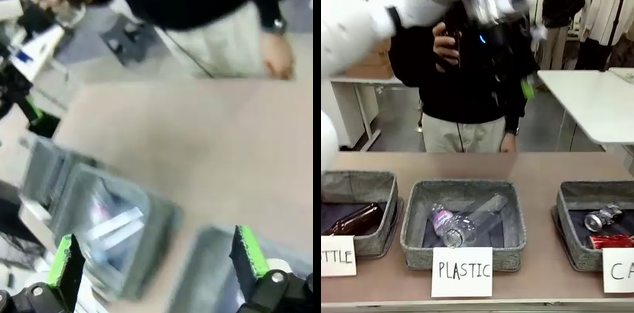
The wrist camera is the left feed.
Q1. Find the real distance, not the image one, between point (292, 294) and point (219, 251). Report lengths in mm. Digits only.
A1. 346

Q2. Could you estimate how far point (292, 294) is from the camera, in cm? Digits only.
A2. 8.7

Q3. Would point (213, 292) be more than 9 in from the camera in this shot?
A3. Yes.

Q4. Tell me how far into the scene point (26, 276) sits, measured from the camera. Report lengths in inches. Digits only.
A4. 32.2

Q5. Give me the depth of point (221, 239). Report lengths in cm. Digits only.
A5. 41.9

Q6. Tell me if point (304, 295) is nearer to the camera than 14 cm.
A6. Yes.

